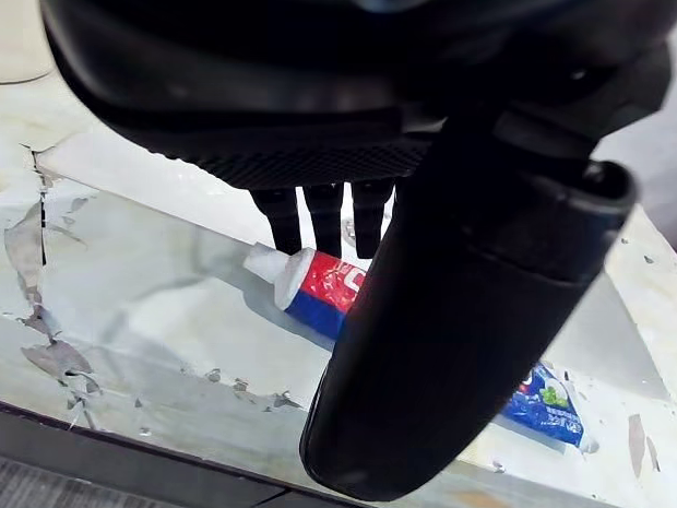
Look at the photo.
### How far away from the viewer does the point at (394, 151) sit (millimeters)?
approx. 69 mm

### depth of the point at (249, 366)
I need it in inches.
approx. 7.5 in

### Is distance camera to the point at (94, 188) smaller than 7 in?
no

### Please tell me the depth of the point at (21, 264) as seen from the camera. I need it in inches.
approx. 7.3 in

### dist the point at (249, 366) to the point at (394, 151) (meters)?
approx. 0.162 m

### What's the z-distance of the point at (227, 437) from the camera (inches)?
approx. 8.5 in

